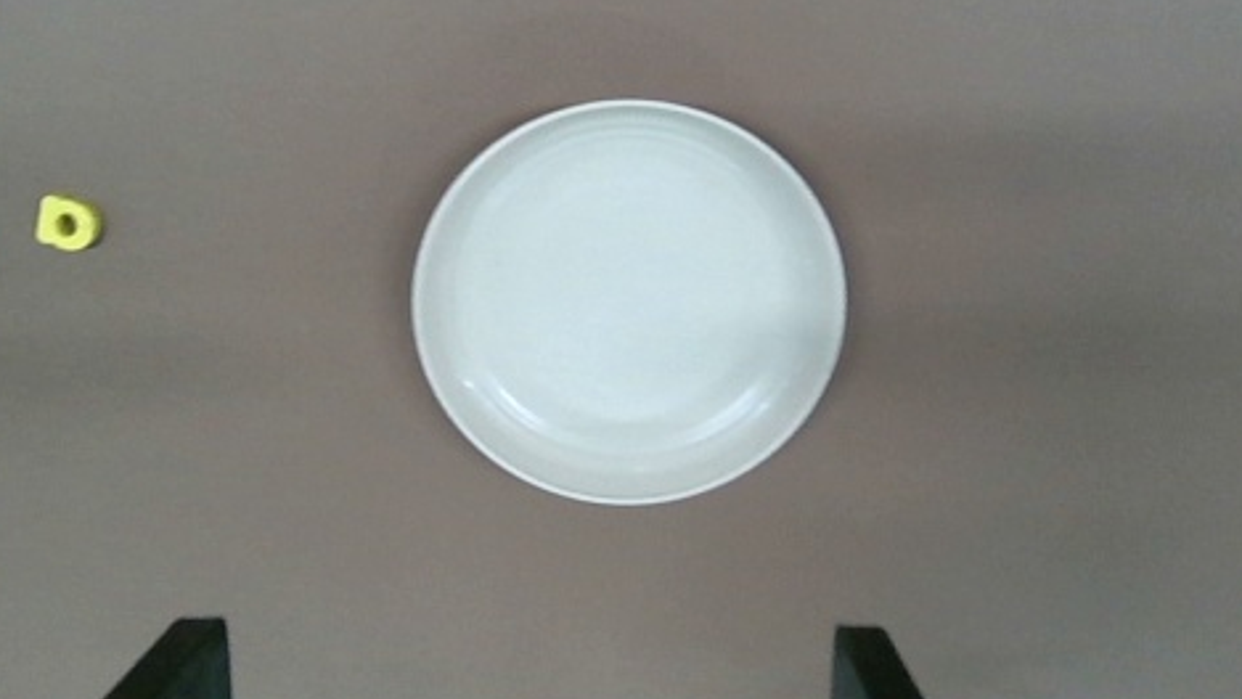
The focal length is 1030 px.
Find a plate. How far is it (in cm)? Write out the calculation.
Pixel: (634, 297)
Edge pixels: (414, 303), (843, 303)
Apparent span = 843 - 414 = 429 px
True span: about 19.8 cm
Distance from the camera = focal length * true span / apparent span = 1030 * 19.8 / 429 = 47.5 cm
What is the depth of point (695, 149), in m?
0.46
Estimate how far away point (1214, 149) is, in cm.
47.2
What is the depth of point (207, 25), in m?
0.46
